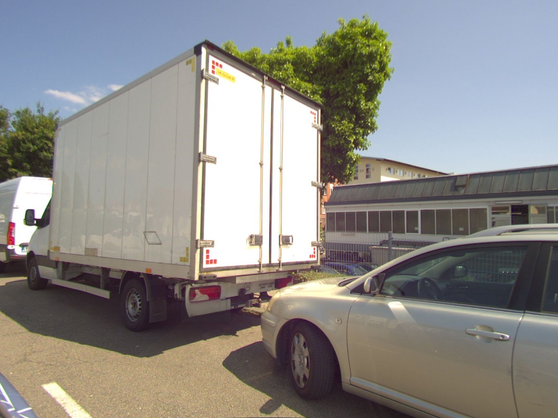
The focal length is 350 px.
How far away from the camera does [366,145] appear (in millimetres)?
8115

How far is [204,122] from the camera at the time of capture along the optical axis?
3.58 m

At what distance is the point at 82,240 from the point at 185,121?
286cm

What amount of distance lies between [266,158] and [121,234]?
2.13 meters

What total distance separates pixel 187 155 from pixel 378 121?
5.71m

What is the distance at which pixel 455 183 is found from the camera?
2783 cm

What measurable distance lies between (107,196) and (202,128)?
215 centimetres

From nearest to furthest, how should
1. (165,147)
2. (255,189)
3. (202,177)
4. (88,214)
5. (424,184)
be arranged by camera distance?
(202,177), (165,147), (255,189), (88,214), (424,184)

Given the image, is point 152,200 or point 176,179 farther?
point 152,200

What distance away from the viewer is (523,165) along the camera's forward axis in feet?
81.6

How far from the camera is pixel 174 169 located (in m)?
3.87

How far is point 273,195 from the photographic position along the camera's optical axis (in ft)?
14.6

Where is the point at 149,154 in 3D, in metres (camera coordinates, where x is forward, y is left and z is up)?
(4.21, 1.59, 0.65)

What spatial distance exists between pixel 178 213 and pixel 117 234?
4.56 feet

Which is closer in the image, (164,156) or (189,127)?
(189,127)

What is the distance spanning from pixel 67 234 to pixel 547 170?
28278 mm

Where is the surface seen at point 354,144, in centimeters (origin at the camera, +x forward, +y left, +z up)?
(756, -162, 136)

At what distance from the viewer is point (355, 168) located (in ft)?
27.1

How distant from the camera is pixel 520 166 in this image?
24955mm

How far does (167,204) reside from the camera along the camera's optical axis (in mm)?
3904

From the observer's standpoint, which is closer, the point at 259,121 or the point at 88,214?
the point at 259,121

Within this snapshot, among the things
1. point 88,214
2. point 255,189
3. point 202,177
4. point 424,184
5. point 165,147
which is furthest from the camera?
point 424,184

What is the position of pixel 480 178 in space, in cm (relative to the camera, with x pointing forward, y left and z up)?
(2664, -1520, 223)
